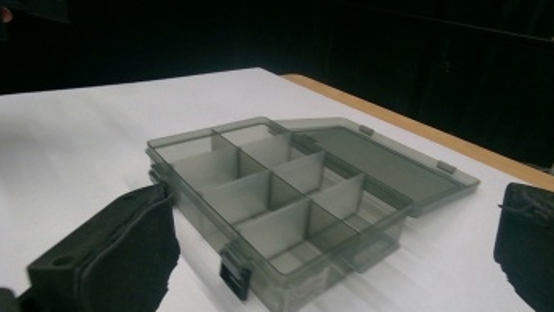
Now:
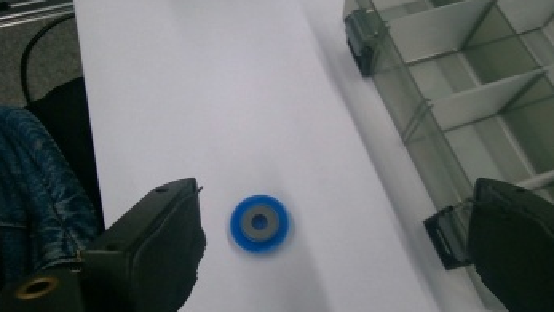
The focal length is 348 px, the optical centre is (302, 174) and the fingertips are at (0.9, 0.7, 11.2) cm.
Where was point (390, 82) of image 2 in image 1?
[192, 210]
